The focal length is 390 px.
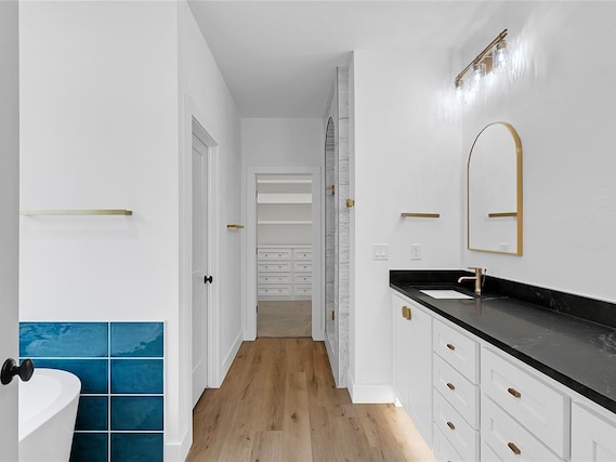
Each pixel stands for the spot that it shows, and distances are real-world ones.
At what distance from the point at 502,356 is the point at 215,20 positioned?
2.40m

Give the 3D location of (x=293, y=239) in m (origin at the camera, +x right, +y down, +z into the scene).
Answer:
(-0.27, 0.17, 7.42)

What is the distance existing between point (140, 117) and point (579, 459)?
2.18 metres

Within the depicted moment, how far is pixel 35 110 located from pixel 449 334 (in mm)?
2349

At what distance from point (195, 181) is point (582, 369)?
7.91 feet

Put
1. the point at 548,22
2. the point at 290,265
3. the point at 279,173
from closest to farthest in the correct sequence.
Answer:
the point at 548,22, the point at 279,173, the point at 290,265

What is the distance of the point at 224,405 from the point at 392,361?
125cm

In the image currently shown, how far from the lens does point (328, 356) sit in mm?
3850

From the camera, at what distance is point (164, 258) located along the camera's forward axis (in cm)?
200

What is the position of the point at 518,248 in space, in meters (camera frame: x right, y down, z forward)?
(1.13, 0.09, 2.14)

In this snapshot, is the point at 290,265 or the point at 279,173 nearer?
the point at 279,173

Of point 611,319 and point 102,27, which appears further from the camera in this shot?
point 102,27

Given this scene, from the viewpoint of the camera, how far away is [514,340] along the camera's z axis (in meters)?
1.37

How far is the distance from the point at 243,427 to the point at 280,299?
4.45 meters

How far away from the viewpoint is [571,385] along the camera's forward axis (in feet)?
3.35

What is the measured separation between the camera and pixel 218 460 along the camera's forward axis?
212 cm

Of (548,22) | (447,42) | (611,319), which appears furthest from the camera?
(447,42)

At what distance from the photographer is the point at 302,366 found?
361 centimetres

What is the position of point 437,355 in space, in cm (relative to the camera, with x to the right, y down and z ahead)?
(65, 62, 196)

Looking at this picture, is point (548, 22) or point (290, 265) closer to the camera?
point (548, 22)

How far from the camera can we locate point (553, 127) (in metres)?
1.88

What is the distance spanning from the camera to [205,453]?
7.14 feet

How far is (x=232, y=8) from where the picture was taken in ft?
7.52
